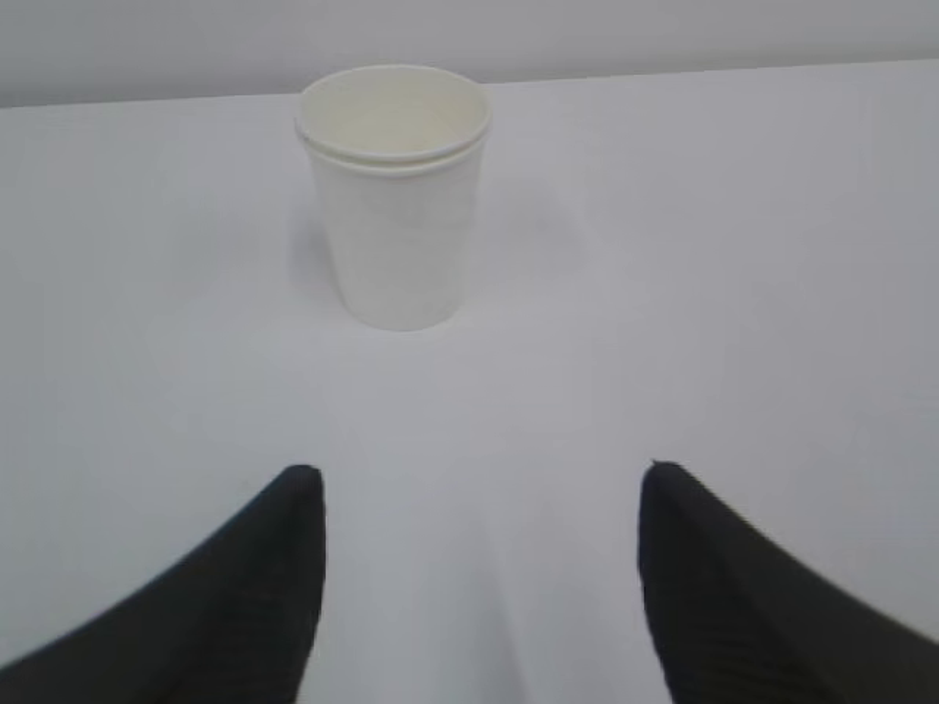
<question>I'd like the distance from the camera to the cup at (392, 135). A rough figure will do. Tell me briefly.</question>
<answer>Estimated at 29 centimeters.</answer>
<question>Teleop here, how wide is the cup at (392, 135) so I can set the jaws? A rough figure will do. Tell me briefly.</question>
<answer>Close to 6 centimeters.</answer>
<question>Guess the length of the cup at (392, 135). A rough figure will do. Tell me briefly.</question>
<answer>Approximately 10 centimeters.</answer>
